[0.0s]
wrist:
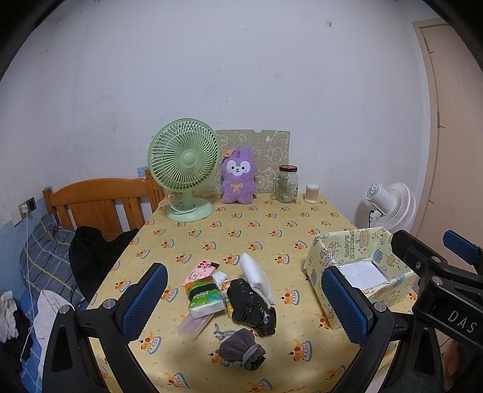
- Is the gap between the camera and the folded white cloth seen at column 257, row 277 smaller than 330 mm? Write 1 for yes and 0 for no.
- 1
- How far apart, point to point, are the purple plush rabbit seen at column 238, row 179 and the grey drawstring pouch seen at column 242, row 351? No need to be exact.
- 591 mm.
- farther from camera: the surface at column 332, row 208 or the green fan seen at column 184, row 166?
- The surface at column 332, row 208.
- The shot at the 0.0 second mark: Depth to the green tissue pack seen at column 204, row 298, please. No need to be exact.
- 253 mm.
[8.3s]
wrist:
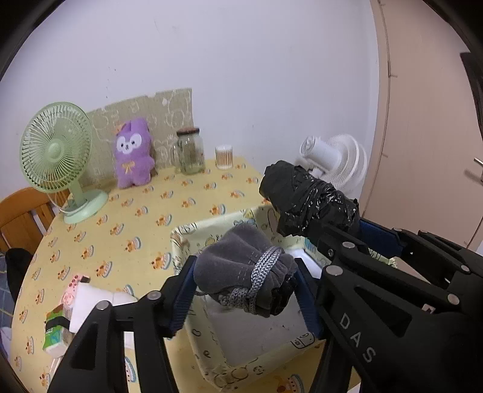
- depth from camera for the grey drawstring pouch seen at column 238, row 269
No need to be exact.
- 95 mm.
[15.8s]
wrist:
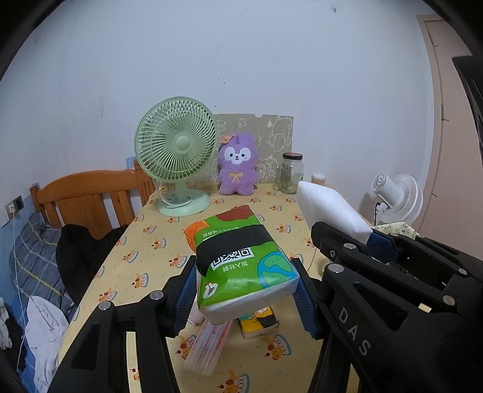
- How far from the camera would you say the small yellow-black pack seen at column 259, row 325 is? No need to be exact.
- 209 mm.
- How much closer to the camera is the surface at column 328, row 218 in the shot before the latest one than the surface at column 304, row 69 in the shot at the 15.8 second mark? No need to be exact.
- 431 mm.
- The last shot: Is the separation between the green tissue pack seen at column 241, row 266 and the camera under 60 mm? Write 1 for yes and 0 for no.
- 0
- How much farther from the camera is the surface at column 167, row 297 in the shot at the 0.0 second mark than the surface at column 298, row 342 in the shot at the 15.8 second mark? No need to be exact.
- 111 mm.
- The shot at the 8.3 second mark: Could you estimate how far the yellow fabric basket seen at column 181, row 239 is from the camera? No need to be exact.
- 187 mm.
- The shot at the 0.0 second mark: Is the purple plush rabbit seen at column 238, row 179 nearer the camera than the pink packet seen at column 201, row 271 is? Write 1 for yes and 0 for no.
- 0
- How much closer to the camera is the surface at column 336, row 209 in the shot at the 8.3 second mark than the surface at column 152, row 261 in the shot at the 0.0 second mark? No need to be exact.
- 286 mm.
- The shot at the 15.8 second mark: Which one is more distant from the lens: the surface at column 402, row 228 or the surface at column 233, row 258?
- The surface at column 402, row 228.
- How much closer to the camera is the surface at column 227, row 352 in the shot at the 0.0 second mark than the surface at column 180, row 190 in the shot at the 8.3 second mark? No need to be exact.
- 285 mm.
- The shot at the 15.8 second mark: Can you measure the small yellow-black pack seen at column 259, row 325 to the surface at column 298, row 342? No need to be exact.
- 64 mm.
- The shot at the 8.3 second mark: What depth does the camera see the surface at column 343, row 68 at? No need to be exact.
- 626 mm.
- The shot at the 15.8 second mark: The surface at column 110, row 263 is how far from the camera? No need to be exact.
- 326 mm.
